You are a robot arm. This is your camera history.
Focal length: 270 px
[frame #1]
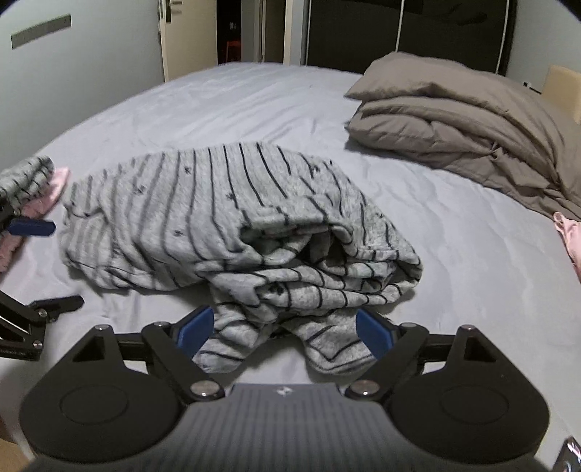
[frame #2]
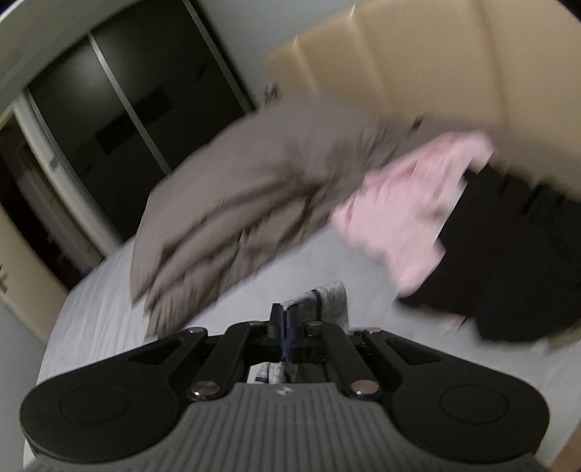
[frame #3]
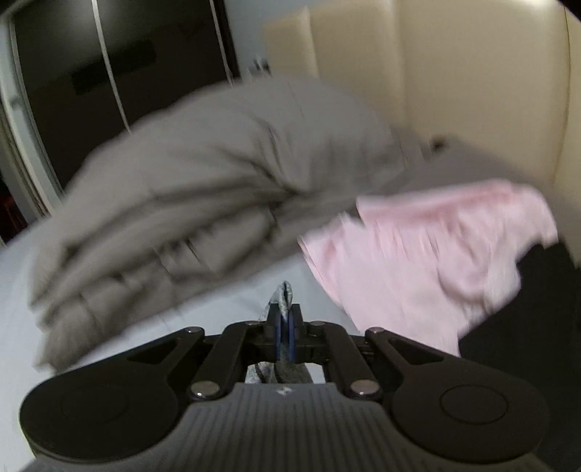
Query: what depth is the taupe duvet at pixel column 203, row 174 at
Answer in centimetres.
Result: 44.8cm
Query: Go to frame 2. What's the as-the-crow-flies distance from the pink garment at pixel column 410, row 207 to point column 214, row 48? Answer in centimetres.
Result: 233.5cm
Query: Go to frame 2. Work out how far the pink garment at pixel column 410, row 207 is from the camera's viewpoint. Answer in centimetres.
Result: 49.1cm
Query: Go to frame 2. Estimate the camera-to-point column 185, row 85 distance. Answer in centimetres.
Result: 191.9cm
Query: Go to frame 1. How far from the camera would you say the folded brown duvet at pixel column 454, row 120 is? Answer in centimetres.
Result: 44.0cm
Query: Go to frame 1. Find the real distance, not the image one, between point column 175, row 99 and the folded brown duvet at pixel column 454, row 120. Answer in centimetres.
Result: 80.6cm
